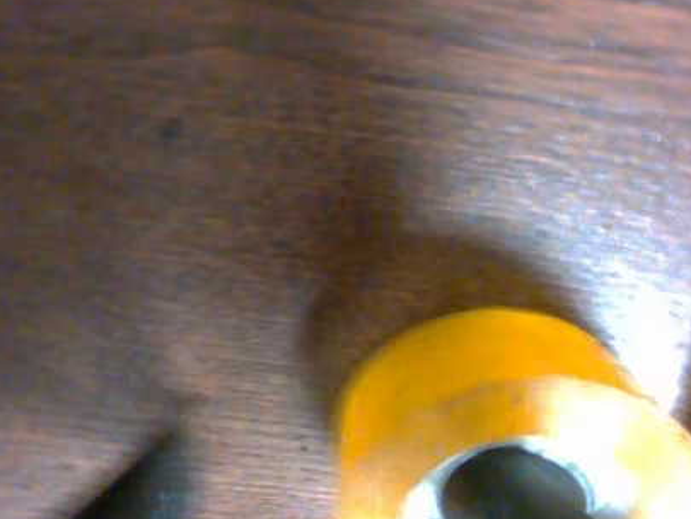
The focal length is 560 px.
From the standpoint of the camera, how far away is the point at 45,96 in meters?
0.07

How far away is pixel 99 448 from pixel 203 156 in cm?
5.7

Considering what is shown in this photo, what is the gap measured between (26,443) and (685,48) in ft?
0.40

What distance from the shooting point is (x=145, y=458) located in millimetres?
79

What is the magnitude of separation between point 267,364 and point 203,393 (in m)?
0.01

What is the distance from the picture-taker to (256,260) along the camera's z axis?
3.36 inches

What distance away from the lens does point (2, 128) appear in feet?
0.25

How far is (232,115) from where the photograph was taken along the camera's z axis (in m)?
0.08

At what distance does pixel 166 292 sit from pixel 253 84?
0.116 feet

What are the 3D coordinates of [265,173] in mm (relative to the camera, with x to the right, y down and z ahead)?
(-12, -13, 80)

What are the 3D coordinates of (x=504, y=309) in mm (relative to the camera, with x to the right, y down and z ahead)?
(25, 8, 89)

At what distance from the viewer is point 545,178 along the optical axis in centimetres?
8.1

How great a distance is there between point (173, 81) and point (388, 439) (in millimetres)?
57

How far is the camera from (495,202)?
8.3 cm

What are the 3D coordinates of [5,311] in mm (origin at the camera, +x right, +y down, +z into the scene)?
(-54, 8, 88)

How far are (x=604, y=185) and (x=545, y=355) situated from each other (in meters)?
0.03

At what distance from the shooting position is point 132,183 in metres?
0.08

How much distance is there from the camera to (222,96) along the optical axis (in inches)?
2.98
